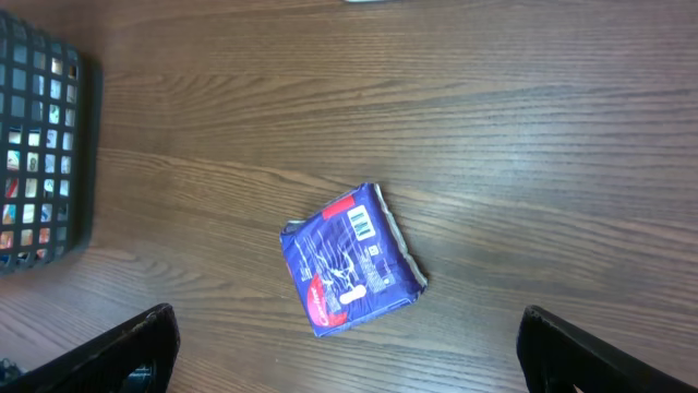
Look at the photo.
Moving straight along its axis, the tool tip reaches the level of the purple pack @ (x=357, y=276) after 22 cm.
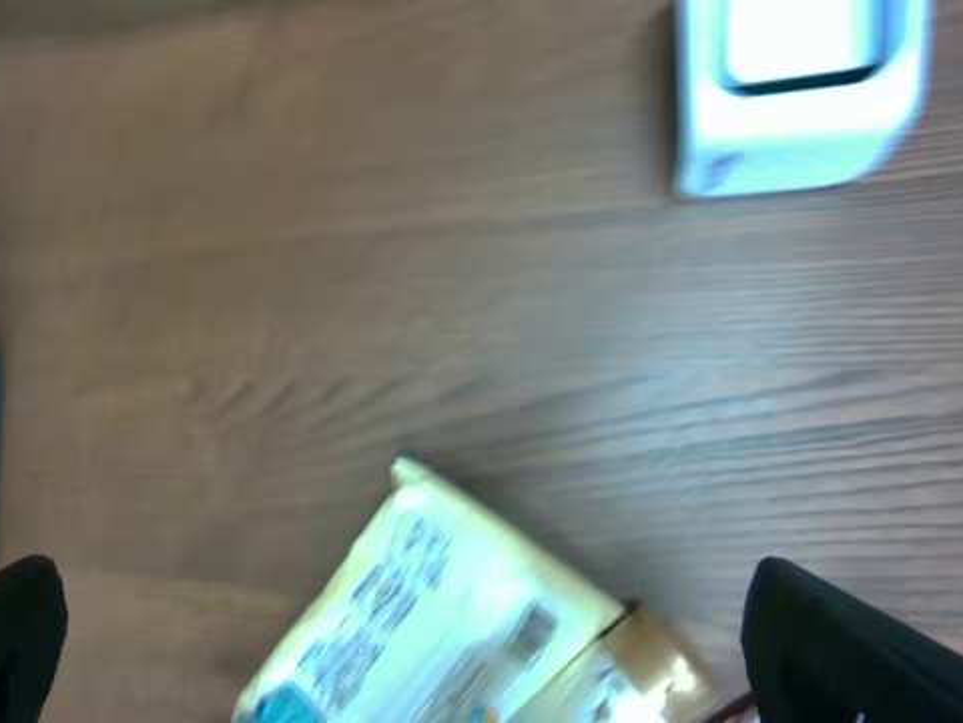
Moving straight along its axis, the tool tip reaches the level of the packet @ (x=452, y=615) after 16 cm.
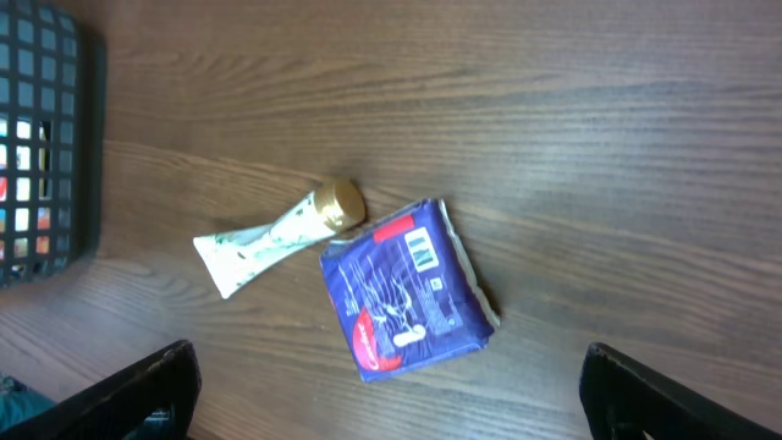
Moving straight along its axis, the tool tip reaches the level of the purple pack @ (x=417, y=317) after 19 cm.
